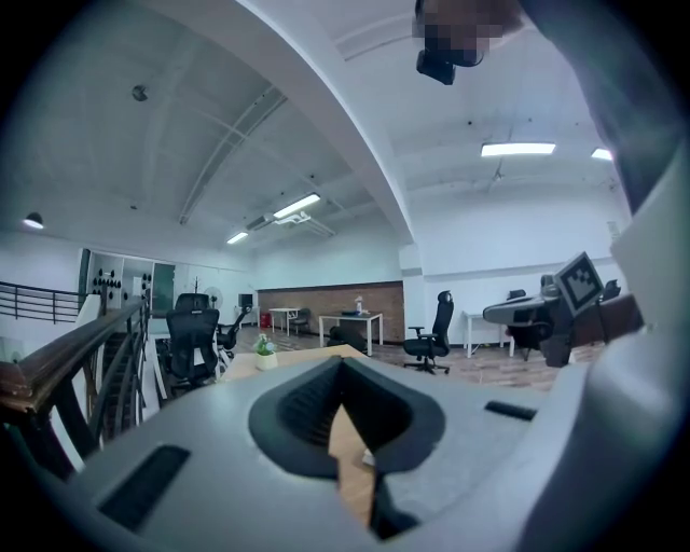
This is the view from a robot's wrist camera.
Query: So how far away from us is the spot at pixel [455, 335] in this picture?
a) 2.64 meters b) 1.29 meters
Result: a) 2.64 meters
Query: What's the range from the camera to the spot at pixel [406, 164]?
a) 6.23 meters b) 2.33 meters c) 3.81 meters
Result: b) 2.33 meters
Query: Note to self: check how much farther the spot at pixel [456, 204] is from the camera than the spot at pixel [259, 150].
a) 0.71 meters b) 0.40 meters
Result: a) 0.71 meters
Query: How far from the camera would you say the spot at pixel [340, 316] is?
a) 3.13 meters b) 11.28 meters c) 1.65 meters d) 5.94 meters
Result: a) 3.13 meters
